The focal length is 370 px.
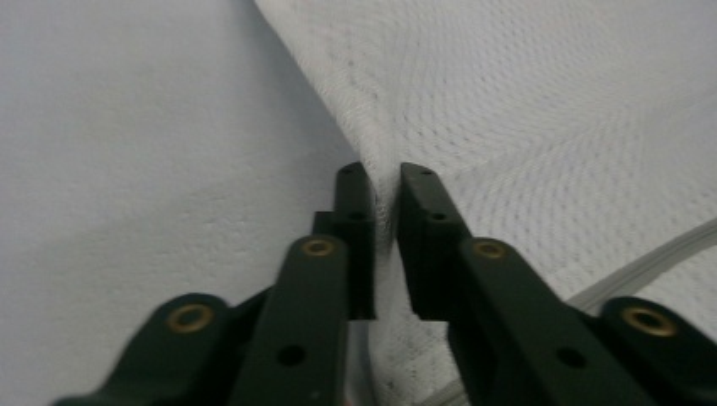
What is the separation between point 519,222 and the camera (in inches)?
5.51

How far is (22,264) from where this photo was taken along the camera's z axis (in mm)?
90

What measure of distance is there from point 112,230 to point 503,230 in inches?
4.97

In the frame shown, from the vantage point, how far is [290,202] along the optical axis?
11.8cm

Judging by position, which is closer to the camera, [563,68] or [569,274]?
[569,274]

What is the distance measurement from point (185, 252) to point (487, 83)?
5.66 inches

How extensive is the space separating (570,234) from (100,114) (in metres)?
0.171

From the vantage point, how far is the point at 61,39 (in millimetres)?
111

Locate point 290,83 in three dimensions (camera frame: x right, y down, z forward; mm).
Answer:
(-23, -41, 127)

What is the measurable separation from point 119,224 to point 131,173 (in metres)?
0.015

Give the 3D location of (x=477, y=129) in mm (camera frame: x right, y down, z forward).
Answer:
(51, -31, 154)

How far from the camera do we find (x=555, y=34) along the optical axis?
194 mm

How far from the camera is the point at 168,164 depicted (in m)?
0.109

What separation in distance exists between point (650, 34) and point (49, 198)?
311 mm

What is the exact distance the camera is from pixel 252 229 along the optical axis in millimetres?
111

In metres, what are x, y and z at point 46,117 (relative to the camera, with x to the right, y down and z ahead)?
(-0.088, -0.024, 0.103)

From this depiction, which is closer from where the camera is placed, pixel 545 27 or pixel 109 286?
pixel 109 286

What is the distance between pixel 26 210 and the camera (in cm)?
9.4

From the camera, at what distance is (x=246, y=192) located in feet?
0.375

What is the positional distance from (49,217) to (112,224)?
0.014 meters

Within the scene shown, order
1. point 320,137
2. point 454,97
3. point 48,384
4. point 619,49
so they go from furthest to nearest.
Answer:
point 619,49 > point 454,97 > point 320,137 > point 48,384

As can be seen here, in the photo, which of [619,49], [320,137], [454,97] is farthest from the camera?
[619,49]

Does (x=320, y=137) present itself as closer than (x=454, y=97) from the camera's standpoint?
Yes
